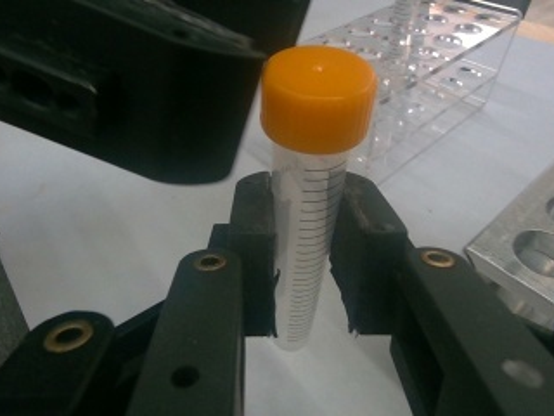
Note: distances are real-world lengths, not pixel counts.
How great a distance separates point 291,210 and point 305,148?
1.8 centimetres

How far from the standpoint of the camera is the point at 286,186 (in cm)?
7.3

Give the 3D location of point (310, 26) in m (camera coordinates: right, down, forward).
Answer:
(0.039, -0.208, 0.431)

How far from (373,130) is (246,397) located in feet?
0.47

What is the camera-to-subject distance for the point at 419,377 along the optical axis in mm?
69

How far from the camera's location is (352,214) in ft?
0.26

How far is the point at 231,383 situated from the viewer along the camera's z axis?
4.5 centimetres

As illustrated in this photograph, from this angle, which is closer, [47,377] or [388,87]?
[47,377]

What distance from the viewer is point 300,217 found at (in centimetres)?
7.7

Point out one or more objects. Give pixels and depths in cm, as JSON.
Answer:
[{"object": "upright orange-capped tube", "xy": [307, 200], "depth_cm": 7.3}]

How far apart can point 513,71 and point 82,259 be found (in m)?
0.38

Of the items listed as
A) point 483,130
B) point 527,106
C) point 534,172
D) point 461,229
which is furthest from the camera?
point 527,106

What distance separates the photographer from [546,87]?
320 millimetres

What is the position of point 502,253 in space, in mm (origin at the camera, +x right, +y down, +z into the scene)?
(71, 14, 118)

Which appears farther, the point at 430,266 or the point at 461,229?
the point at 461,229

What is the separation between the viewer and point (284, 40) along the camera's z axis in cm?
11.7

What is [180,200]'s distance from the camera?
24.4cm

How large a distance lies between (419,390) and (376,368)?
106 millimetres
